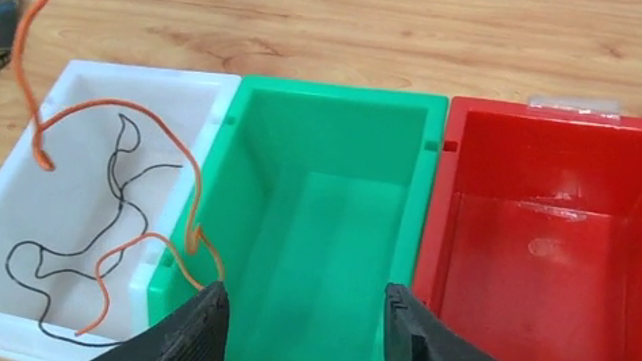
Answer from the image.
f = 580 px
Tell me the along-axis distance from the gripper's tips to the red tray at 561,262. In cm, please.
11.8cm.

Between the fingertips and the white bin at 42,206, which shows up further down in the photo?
The fingertips.

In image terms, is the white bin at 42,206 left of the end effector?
Yes.

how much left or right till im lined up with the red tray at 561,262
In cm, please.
Right: 13.9cm.

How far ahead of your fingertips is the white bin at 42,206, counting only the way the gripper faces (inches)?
6.0in.

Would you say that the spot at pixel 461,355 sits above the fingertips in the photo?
No.

